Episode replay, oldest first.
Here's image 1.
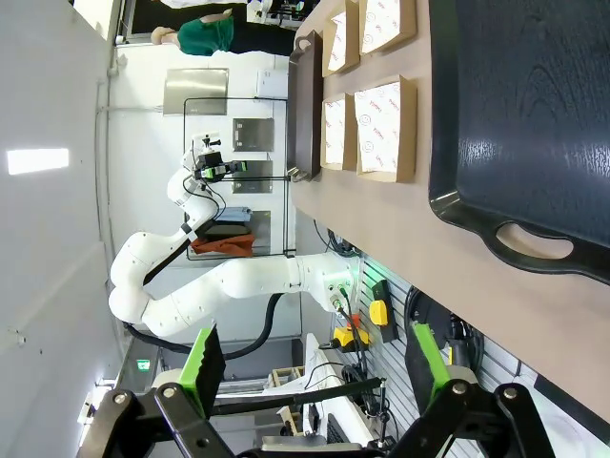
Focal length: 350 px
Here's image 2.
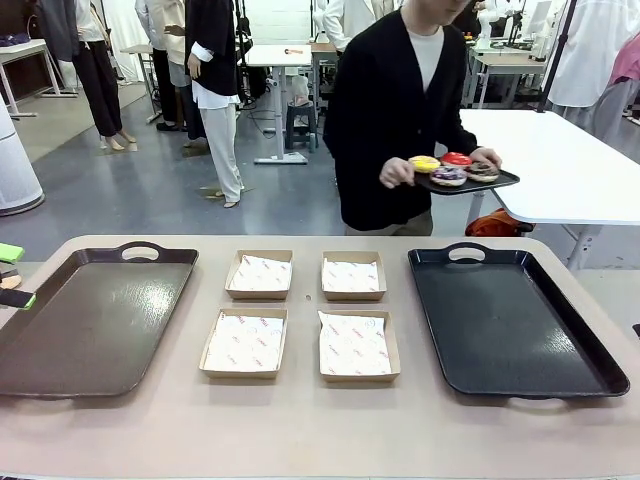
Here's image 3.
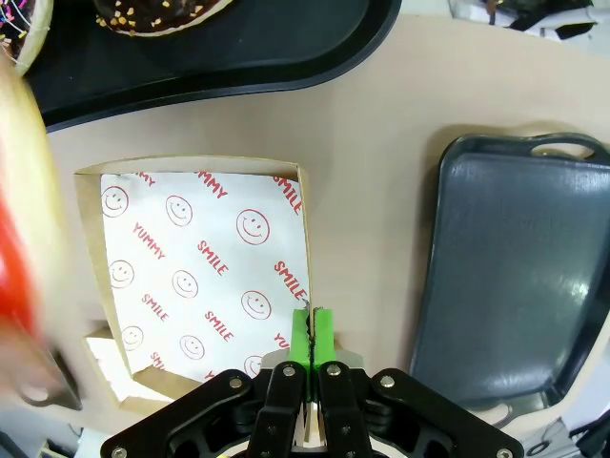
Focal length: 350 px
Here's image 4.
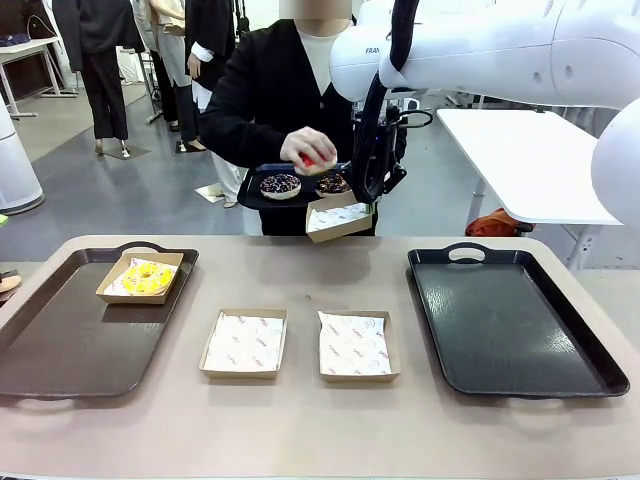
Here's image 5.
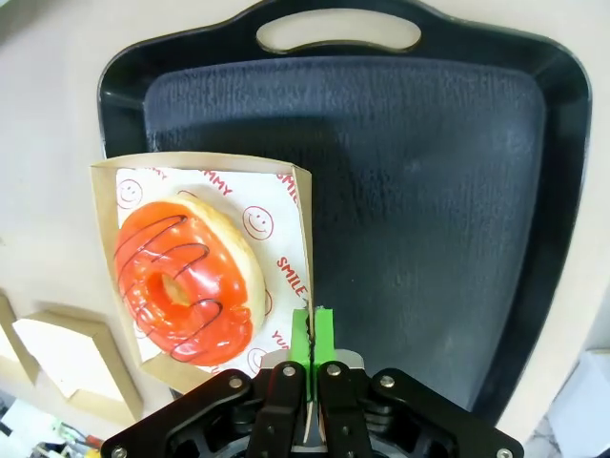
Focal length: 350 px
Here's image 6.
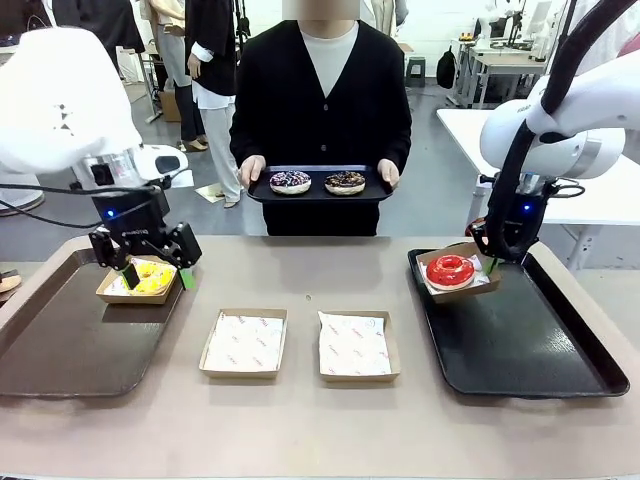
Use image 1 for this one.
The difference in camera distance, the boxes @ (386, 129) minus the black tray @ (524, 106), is 243 mm.
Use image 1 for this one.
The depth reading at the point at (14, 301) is 1711 mm.
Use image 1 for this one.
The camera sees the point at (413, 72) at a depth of 417 mm.
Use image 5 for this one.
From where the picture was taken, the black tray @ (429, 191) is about 193 mm away.
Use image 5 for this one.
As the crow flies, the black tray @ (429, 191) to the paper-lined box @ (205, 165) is 125 mm.
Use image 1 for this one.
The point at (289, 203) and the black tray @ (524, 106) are 4233 mm apart.
